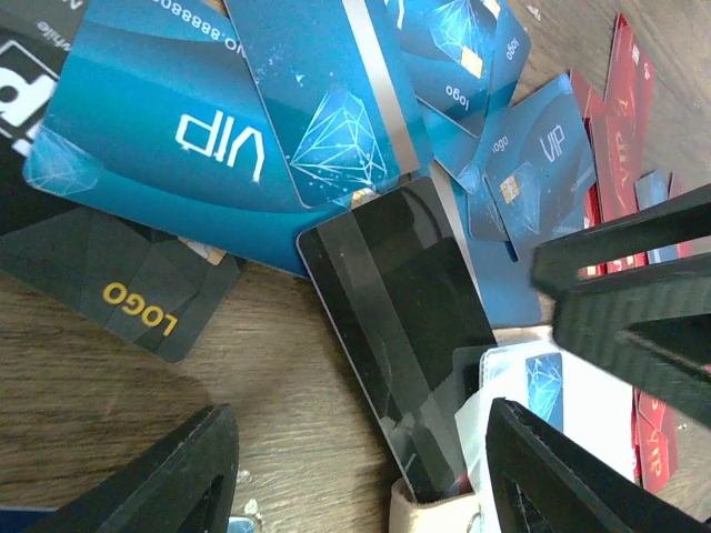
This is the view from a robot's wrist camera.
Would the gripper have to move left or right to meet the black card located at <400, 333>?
Right.
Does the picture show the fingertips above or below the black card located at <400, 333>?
Below.
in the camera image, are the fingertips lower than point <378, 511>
No.
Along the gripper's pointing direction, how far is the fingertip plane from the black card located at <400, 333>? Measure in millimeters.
34 millimeters.
